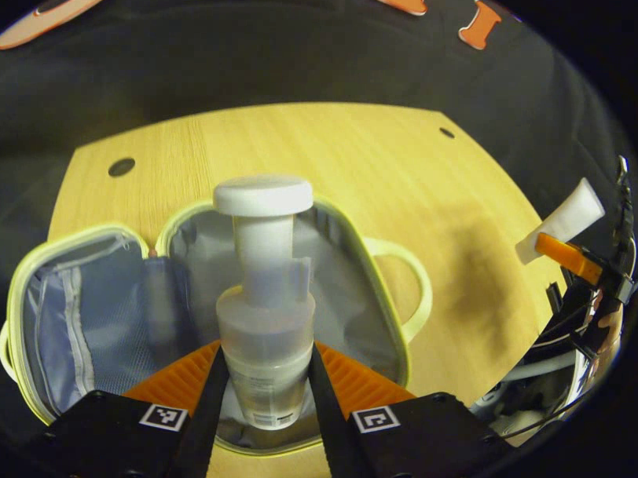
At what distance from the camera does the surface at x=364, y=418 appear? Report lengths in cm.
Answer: 6.8 cm
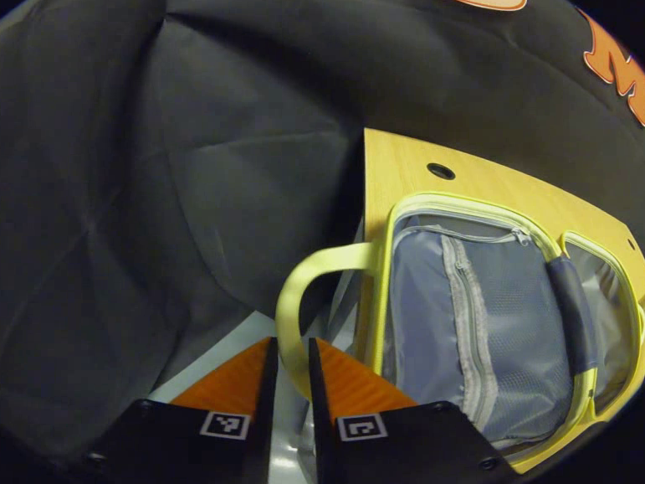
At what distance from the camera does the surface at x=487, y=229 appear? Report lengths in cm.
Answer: 24.8 cm
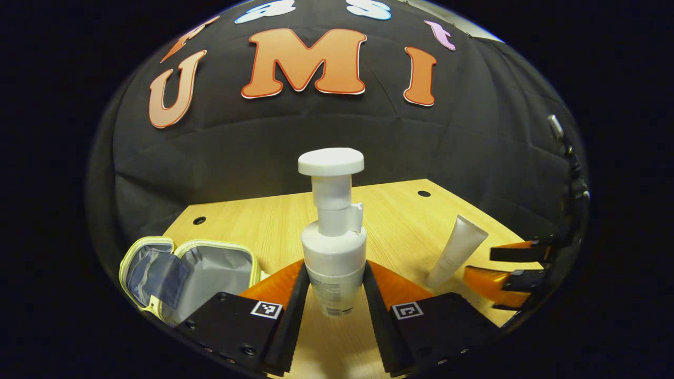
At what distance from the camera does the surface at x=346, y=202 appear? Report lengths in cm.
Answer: 9.4 cm
